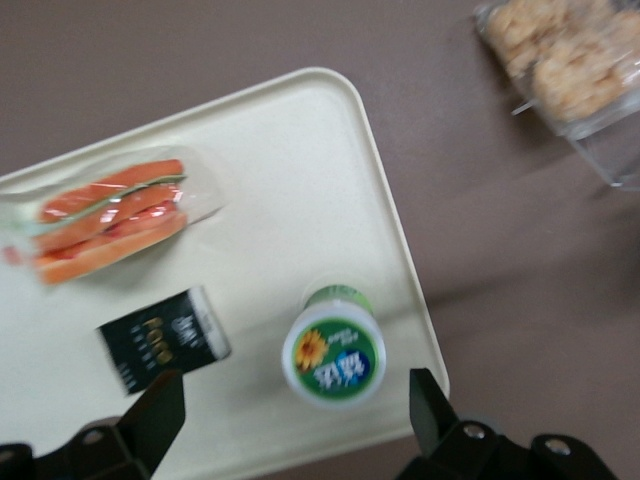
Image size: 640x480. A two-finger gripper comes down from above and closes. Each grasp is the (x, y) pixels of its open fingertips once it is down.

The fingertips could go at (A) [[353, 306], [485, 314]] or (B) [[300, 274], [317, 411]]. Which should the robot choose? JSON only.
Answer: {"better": "B", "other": "finger_hits_object"}

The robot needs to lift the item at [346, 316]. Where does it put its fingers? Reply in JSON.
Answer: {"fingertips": [[272, 335], [399, 348]]}

